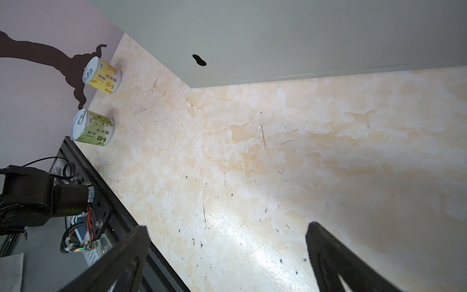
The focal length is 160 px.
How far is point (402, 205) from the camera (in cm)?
15.3
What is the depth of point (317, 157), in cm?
19.4
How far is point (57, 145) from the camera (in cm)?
56.0
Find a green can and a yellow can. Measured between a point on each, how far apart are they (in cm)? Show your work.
Green can: at (93, 128), depth ≈ 38.8 cm
Yellow can: at (101, 75), depth ≈ 43.5 cm
Gap in the image plane ≈ 13.5 cm
Depth gap = 43.5 - 38.8 = 4.7 cm
Distance = √(gap in the image plane² + depth gap²) = √(13.5² + 4.7²) = 14.3 cm
